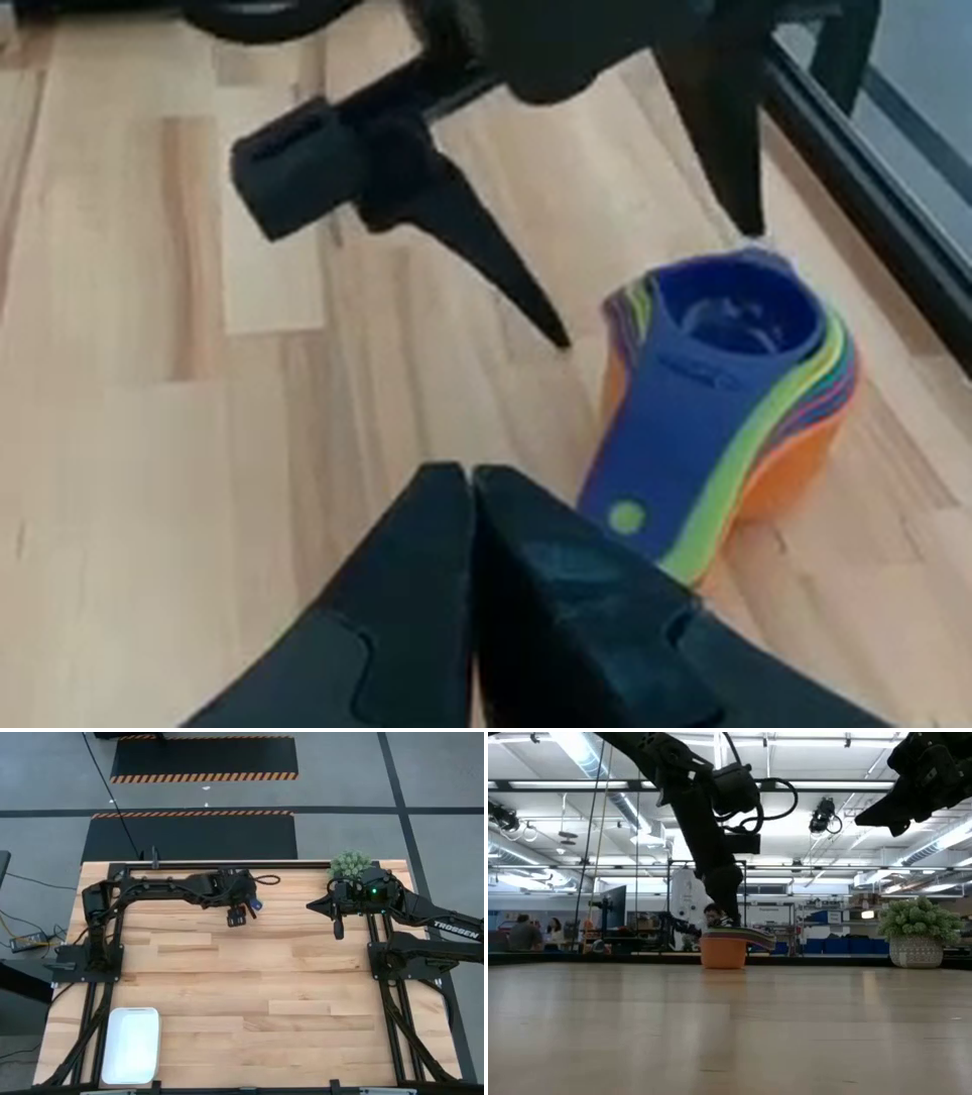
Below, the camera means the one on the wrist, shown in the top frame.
Q: does the measuring cups located at (723,404) sit further than 800 mm away from the lens
A. Yes
B. No
A: B
Q: Check whether the surface at (932,129) lies at a greater depth than the surface at (928,518).
A. No
B. Yes
A: B
Q: depth from camera for the surface at (671,126)
A. 287 mm
B. 600 mm
A: B
Q: The surface at (365,497): less than 800 mm from camera?
A. Yes
B. No
A: A
Q: Between the measuring cups located at (723,404) and the surface at (186,129), what's the distance?
A. 683 mm
B. 482 mm
C. 340 mm
D. 969 mm
A: C
